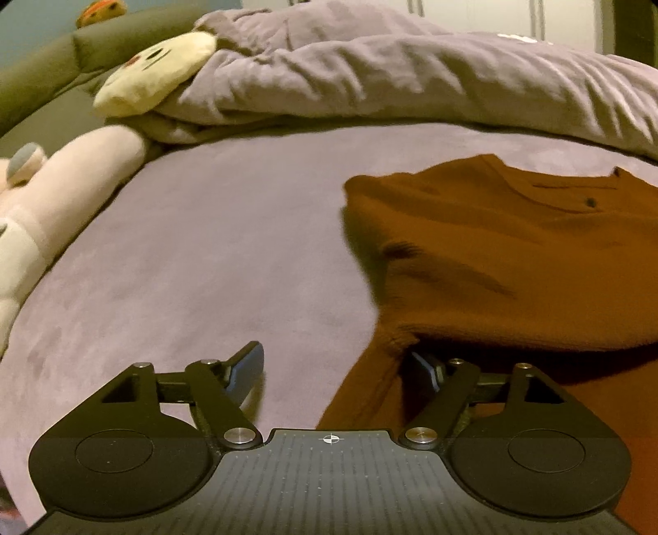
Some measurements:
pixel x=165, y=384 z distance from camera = 85 mm.
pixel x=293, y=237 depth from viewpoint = 263 mm.
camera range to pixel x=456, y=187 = 259 mm.
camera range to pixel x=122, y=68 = 478 mm.
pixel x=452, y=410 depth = 71 mm.
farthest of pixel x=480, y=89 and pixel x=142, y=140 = Pixel x=142, y=140.
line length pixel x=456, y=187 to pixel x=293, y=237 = 154 mm.
